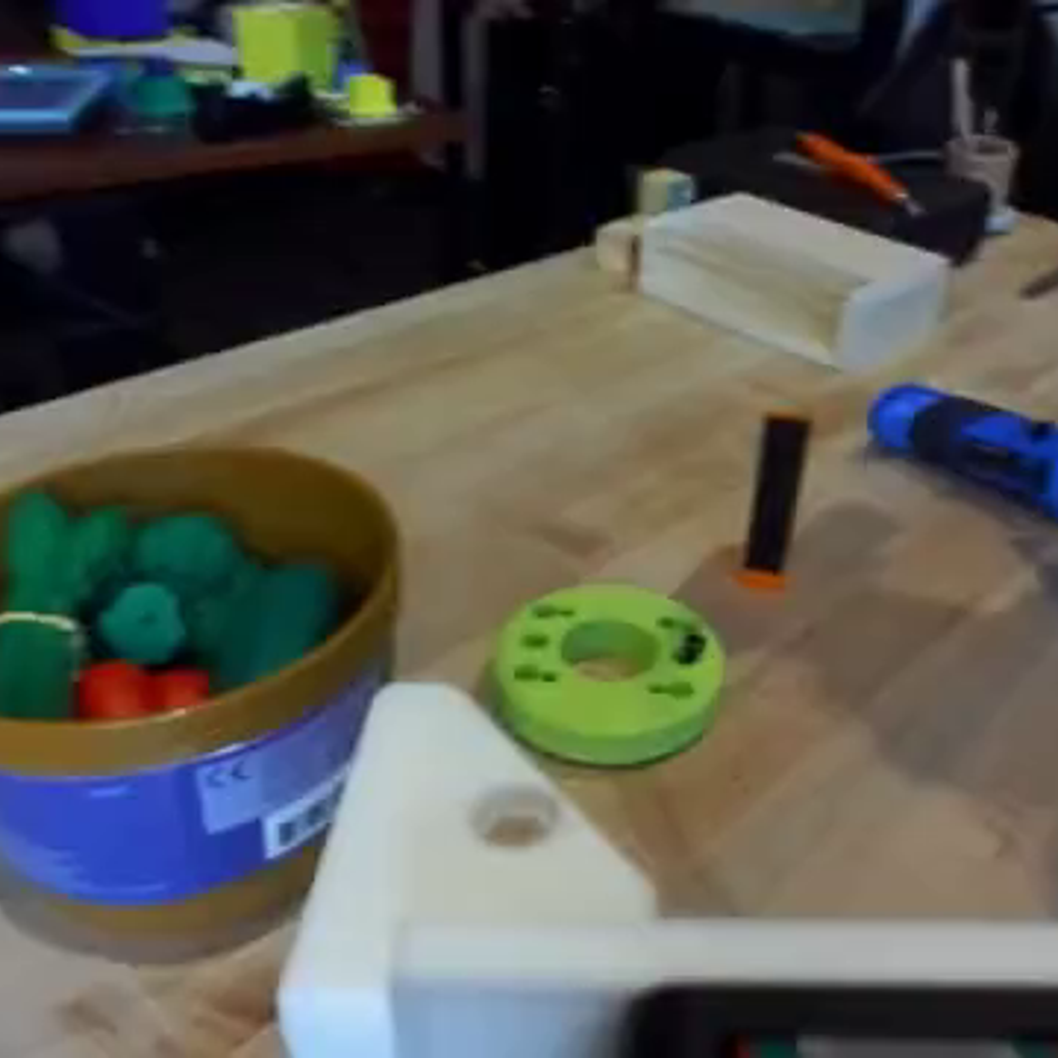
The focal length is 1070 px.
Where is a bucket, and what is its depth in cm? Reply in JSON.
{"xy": [148, 818], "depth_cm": 27.2}
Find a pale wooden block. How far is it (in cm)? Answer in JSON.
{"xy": [827, 292], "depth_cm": 68.6}
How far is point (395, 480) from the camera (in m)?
0.54
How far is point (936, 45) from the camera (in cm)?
194.1
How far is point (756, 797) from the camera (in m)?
0.38
